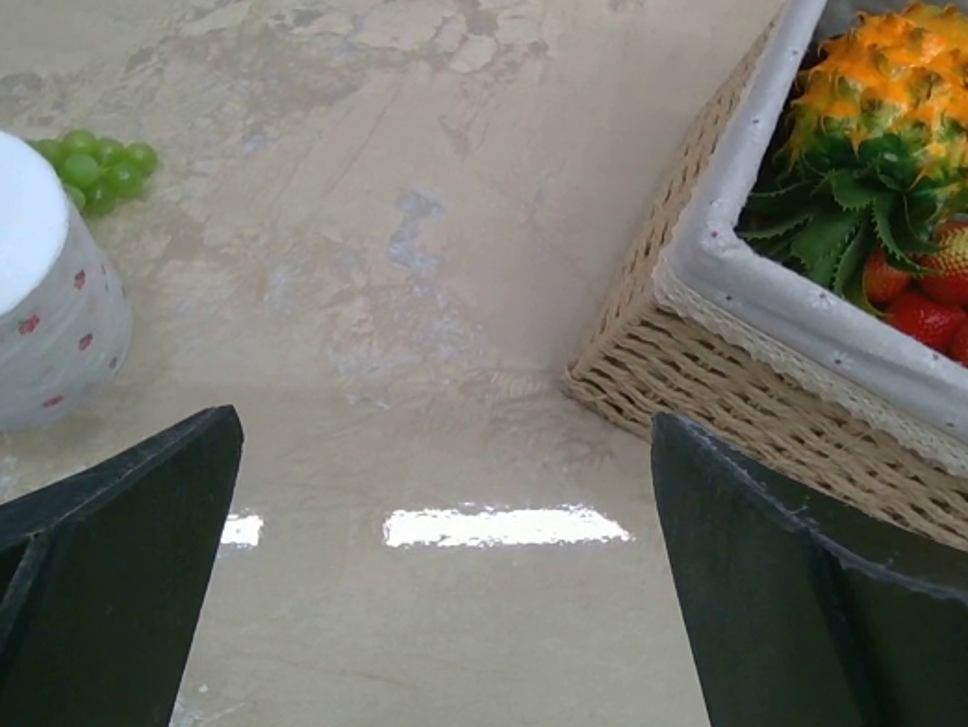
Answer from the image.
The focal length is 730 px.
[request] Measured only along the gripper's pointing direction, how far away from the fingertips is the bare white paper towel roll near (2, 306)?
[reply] About 105 millimeters
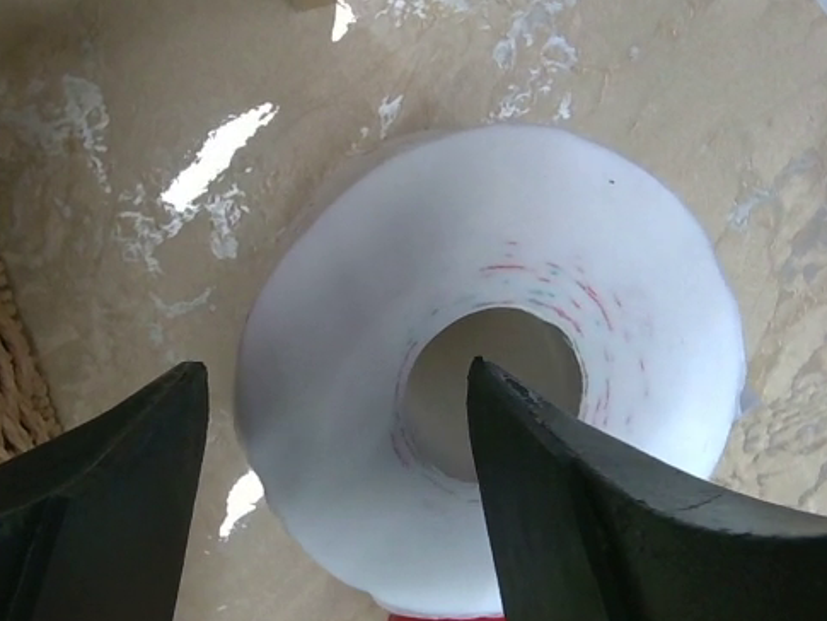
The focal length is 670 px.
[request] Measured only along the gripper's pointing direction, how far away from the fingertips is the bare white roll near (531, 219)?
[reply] About 13 millimeters
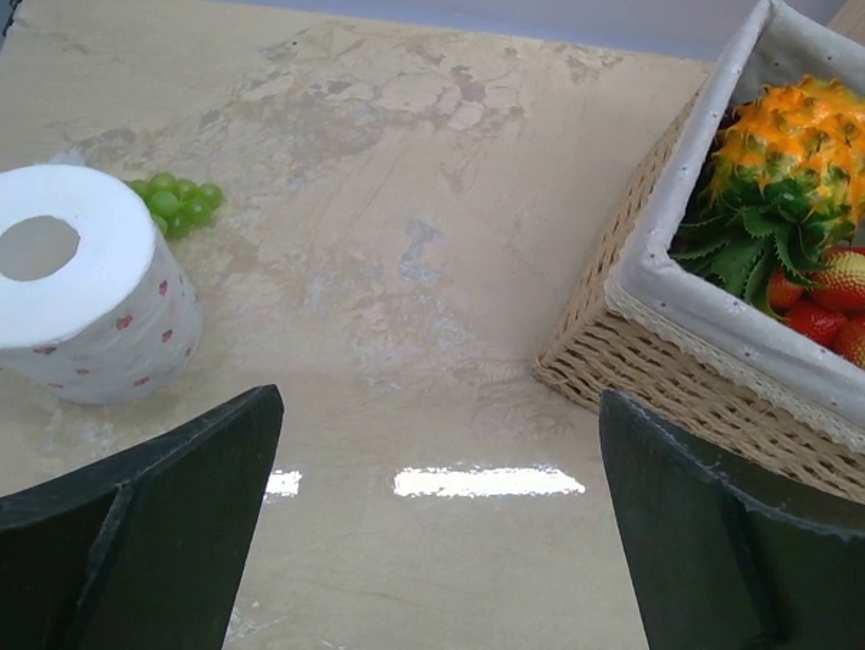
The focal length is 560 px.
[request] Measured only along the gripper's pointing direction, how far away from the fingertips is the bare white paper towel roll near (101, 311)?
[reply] About 105 millimeters
